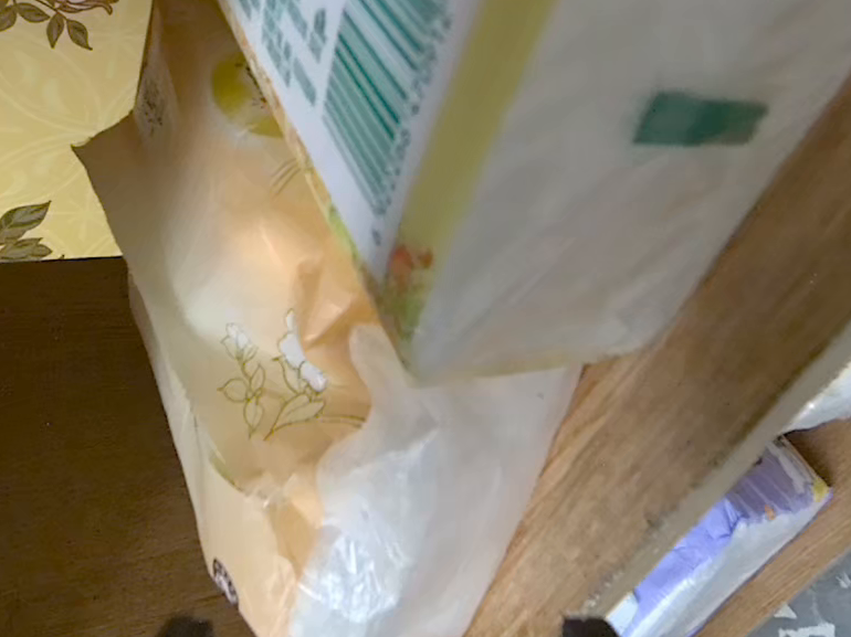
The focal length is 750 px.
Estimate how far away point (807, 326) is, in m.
0.101
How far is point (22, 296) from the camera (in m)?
0.332
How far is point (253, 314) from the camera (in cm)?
13.0
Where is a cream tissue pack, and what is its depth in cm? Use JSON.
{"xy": [360, 479], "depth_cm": 11.9}
